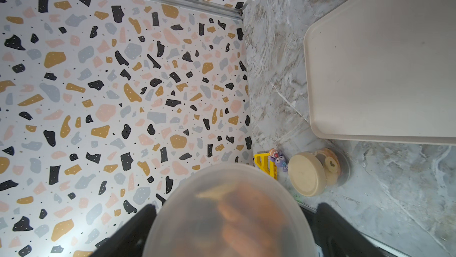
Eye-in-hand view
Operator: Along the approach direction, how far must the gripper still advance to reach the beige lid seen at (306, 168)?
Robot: Approximately 19.7 cm.
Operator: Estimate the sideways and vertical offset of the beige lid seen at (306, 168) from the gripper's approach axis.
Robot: 13.7 cm to the right / 14.9 cm down.
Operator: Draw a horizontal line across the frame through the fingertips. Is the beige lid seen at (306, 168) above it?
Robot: Yes.
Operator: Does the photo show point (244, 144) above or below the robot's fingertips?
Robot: Above.
